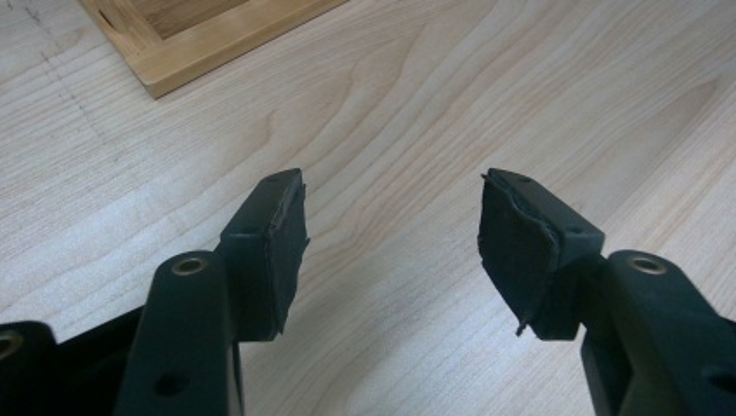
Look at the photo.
What is the depth value of pixel (556, 356), in inches? Round it. Digits only. 6
What is the depth value of pixel (499, 65), in inches? Round it. Digits only. 9
What is the depth value of pixel (181, 181), in inches? Round it. Digits only. 7
